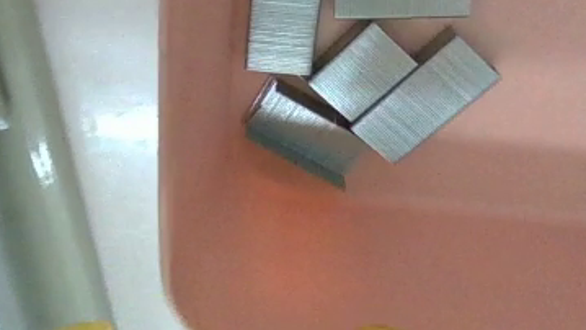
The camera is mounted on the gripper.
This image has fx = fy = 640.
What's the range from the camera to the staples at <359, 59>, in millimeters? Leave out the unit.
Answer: 118
